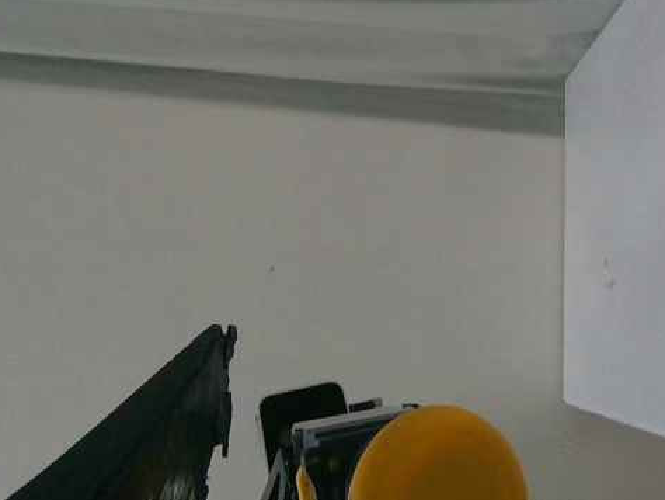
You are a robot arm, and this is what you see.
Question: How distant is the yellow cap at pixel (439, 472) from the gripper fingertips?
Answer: Around 2.5 cm, I'd say.

